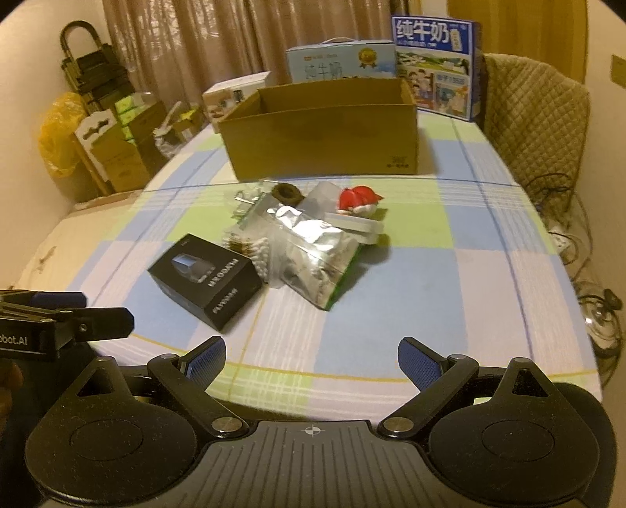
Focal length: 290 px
What is the true 3D distance from point (103,174) to point (233,67)? In meters, please. Roughly is fine.
1.0
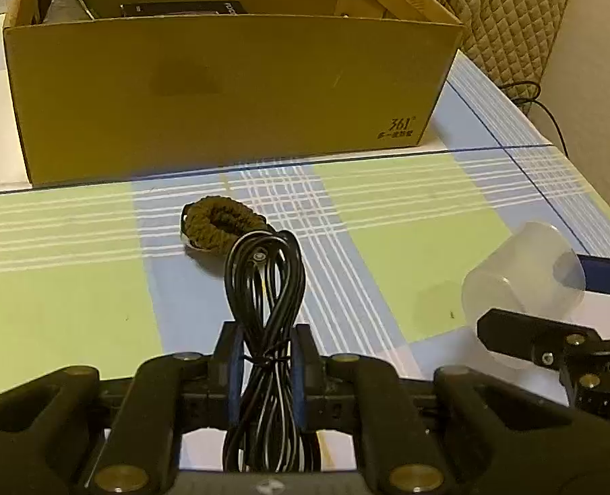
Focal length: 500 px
What is the true 3D distance from point (148,59) to point (114,7)? In meters, please. Roughly is fine.
0.2
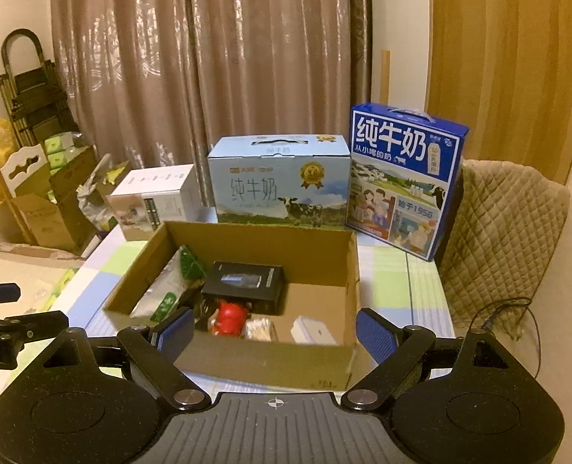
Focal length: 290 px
What is the true 3D distance from point (435,118) to point (124,339)? In meters, please. Roughly is fine.
0.6
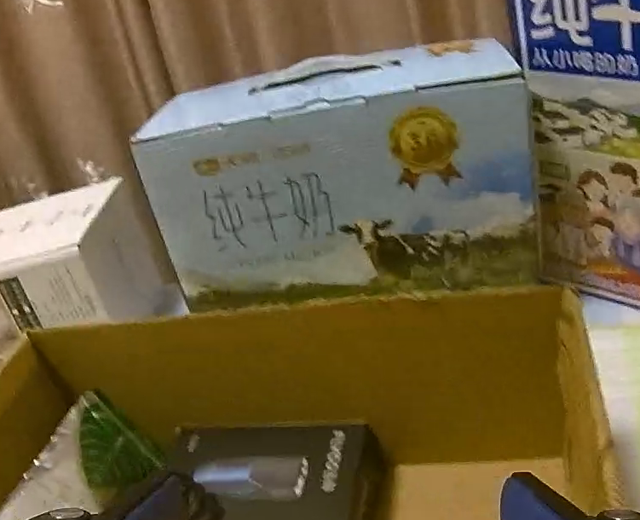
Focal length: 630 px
What is the true 3D distance from point (69,157) to point (89,235)? In meters, please. Roughly is fine.
1.2
